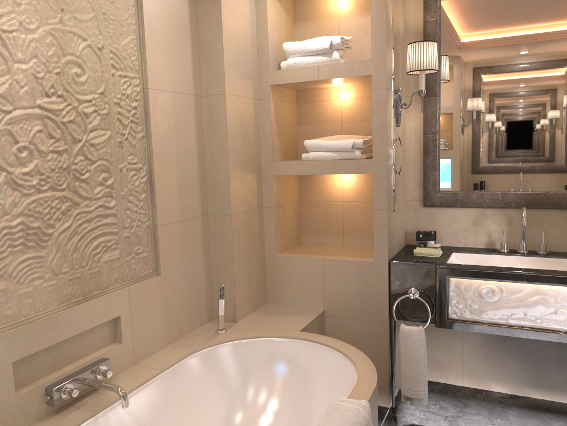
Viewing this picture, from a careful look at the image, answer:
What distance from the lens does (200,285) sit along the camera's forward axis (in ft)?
8.75

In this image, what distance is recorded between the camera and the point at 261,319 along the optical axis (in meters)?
2.77

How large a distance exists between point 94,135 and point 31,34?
433 millimetres

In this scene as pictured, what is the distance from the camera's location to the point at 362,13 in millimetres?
2950

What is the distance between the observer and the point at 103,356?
6.71 ft

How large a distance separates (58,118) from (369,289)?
179cm

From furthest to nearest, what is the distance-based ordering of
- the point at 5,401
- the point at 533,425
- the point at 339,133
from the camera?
1. the point at 339,133
2. the point at 533,425
3. the point at 5,401

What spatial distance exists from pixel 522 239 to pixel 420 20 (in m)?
1.41

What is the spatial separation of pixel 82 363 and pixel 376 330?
1.56m

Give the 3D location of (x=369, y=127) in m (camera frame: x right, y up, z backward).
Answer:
(0.53, 0.52, -3.02)

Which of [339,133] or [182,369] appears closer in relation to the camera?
[182,369]

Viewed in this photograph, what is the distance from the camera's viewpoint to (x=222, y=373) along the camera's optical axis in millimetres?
2423

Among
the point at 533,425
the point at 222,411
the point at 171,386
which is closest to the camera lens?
the point at 171,386

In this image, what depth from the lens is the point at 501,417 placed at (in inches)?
105

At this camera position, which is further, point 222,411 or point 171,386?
point 222,411

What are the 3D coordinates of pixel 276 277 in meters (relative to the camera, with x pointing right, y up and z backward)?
(-0.04, -0.39, -3.00)

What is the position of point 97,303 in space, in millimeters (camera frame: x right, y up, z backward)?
(-762, -368, -2009)

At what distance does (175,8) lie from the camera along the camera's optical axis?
7.93ft

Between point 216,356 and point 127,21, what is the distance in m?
1.61

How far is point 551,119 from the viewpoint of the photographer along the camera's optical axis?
8.82 feet

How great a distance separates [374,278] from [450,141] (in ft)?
3.11

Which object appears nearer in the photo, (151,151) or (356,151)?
(151,151)

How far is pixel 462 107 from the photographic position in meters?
2.87
